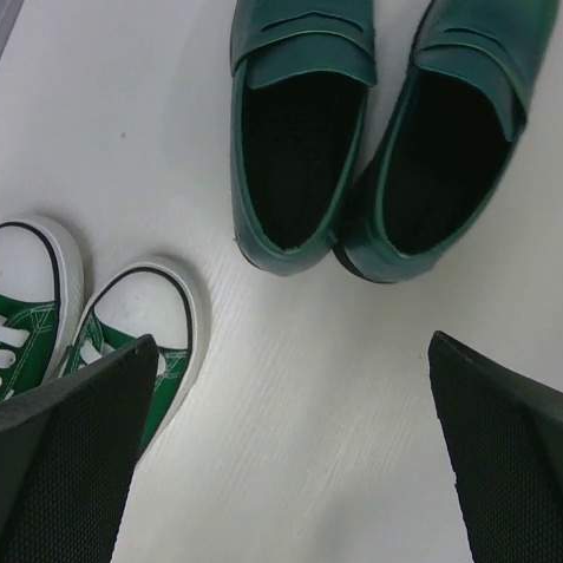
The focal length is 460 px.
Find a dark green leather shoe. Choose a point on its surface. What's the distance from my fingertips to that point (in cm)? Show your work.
Where the fingertips would meet: pixel (290, 343), depth ~ 14.9 cm
Dark green leather shoe: pixel (302, 53), depth ~ 27.1 cm
Forward = object depth - fingertip depth = 27.1 - 14.9 = 12.2 cm
Right of the fingertips ~ 0.6 cm
Down from the fingertips ~ -15.5 cm
Distance = sqrt(forward**2 + right**2 + down**2) = sqrt(12.2**2 + 0.6**2 + (-15.5)**2) = 19.7 cm
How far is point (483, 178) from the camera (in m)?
0.301
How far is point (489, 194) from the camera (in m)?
0.290
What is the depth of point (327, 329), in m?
0.376
